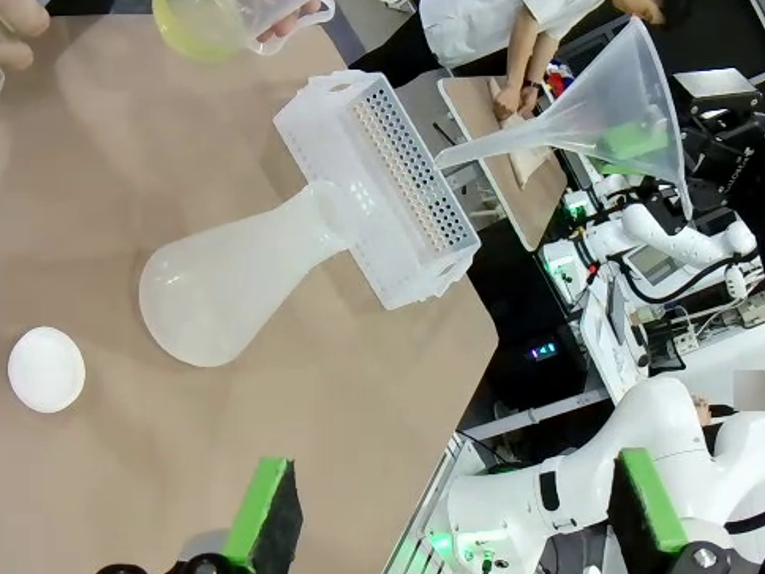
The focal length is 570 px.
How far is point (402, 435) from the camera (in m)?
0.609
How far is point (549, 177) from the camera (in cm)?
233.5
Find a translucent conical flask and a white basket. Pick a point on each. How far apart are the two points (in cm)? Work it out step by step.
Translucent conical flask: pixel (215, 283), depth ≈ 45.7 cm
White basket: pixel (345, 128), depth ≈ 60.3 cm
Difference in the image plane ≈ 19.5 cm
Depth difference = 60.3 − 45.7 = 14.6 cm
Straight-line distance = √(difference in the image plane² + depth difference²) = √(19.5² + 14.6²) = 24.4 cm
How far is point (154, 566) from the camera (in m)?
0.309
